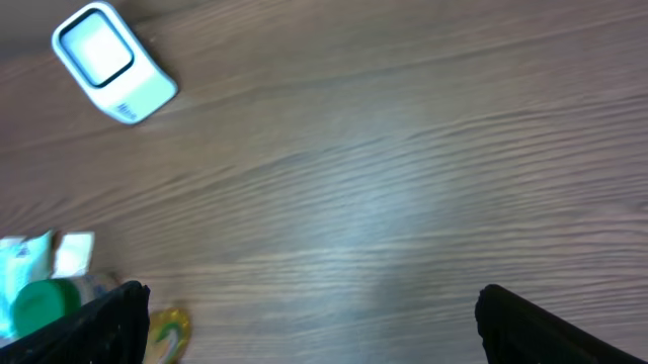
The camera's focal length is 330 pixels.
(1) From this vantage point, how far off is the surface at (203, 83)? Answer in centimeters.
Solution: Estimated at 45.7 centimeters.
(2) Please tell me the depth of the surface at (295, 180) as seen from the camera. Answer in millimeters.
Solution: Around 406 millimeters.
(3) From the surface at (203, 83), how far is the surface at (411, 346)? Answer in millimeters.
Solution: Somewhere around 422 millimeters.
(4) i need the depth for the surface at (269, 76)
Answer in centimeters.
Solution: Maybe 43.8 centimeters.
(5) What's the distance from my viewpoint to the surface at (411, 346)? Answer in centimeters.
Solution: I'd say 34.8 centimeters.
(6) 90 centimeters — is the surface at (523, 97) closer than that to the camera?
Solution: Yes.
